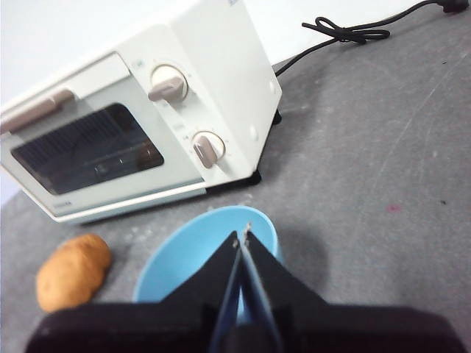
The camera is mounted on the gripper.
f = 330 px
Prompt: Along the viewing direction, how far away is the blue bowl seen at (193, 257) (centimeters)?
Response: 30.3 cm

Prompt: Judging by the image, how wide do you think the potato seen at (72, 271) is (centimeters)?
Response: 6.5 cm

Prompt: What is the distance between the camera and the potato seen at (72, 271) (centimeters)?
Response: 35.9 cm

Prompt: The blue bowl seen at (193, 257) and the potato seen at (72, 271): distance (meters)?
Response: 0.151 m

